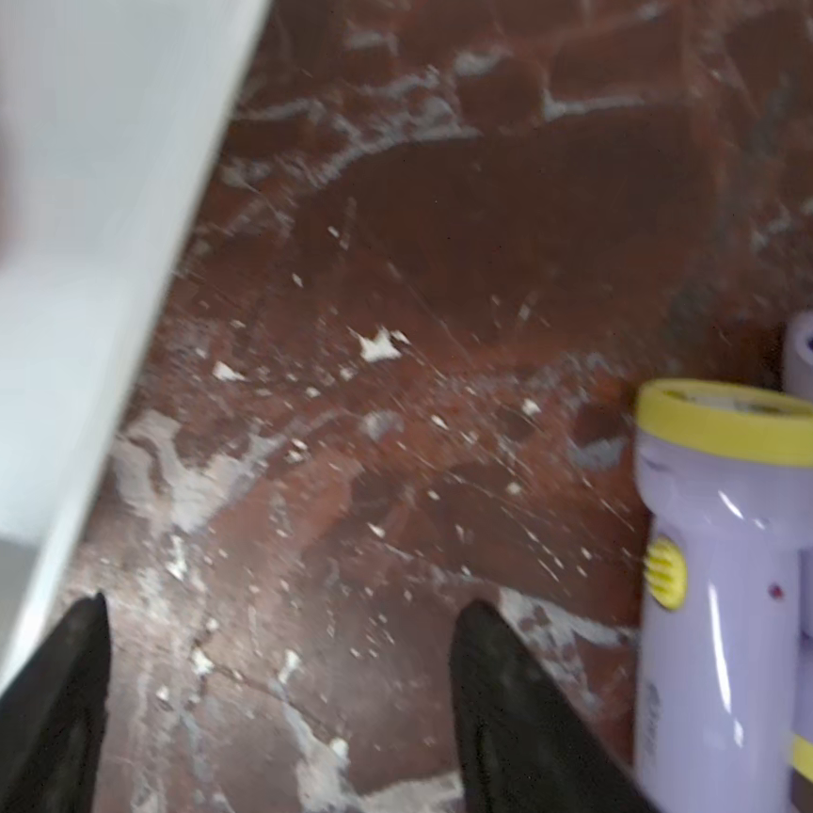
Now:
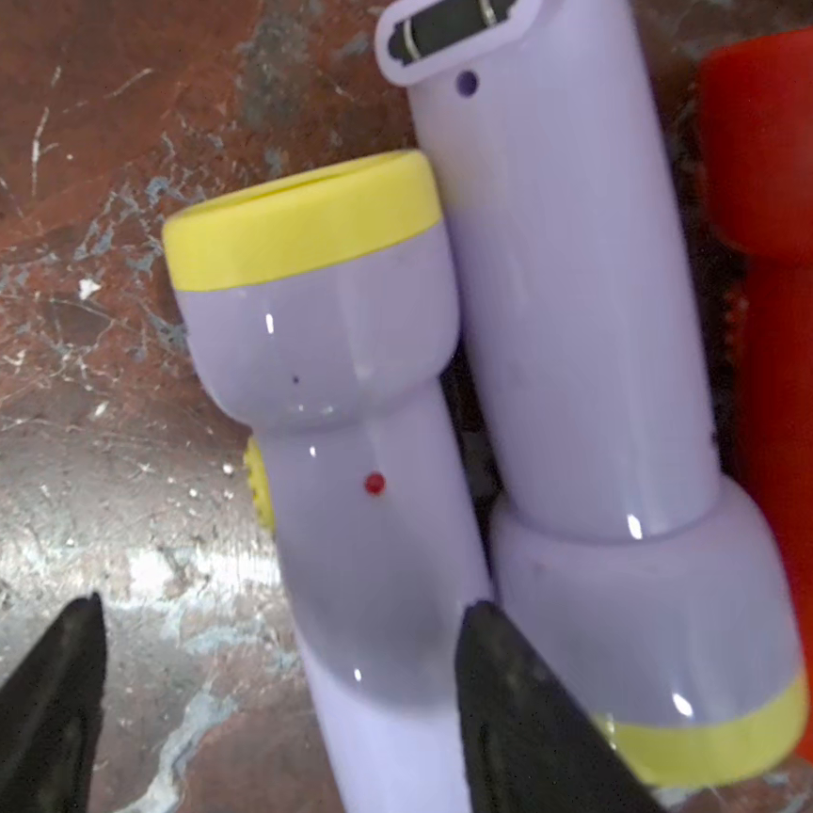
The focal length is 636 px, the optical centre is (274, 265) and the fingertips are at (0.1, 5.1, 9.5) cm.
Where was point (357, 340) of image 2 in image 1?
[780, 511]
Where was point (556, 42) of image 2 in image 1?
out of view
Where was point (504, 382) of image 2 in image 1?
out of view
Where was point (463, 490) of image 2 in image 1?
[798, 614]
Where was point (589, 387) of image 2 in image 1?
out of view
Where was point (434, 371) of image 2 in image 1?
out of view
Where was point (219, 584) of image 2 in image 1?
[558, 631]
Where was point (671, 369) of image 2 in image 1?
out of view
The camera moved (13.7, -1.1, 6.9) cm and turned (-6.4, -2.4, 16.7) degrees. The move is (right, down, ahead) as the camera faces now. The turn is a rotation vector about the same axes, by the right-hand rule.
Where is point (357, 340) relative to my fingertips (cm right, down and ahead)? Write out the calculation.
Same point in image 1: (780, 511)
Lens distortion: small
With the camera's turn undone = (780, 511) rotated by (6.4, 2.4, -16.7) degrees = (853, 282)
Shift in x = 853 - 357 = 496 px
Pixels from centre = 853 - 274 = 579 px
Depth = (focal length × move right - pixels from centre × move ahead) / shift = (636 × 13.7 - 579 × 6.9) / 496 = (8713.2 - 3995.1) / 496 = 4718.1 / 496 = 9.5 cm
Right of the camera = (x - centre x) × depth / focal length = (357 - 274) × 9.5 / 636 = 1.2 cm
Down from the camera = (y - centre y) × depth / focal length = (340 - 265) × 9.5 / 636 = 1.1 cm
Offset = (right, down, depth) - fingertips = (1.2, 1.1, 9.5) - (0.1, 5.1, 9.5) = (1.1, -4.0, 0.0) cm
Would the fingertips close on that exact spot? no
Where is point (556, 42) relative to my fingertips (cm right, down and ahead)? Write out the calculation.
Same point in image 1: out of view, so can't triangulate
Depth ≈ 9.2 cm
Right of the camera ≈ 4.1 cm
Down from the camera ≈ -3.0 cm
Offset = (right, down, depth) - fingertips = (4.1, -3.0, 9.2) - (0.1, 5.1, 9.5) = (4.0, -8.1, -0.3) cm
Would the fingertips close on that exact spot? no
